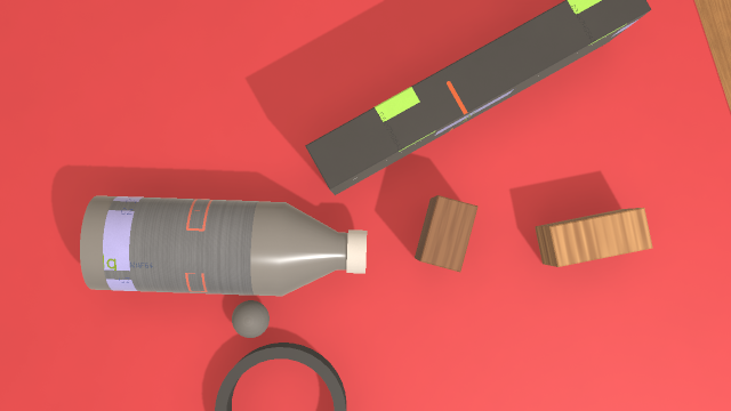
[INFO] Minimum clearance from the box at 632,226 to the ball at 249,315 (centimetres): 20.2 cm
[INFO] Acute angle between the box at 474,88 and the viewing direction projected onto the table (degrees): 57°
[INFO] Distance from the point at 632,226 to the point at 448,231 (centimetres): 12.7 cm
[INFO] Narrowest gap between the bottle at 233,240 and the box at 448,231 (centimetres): 3.6 cm
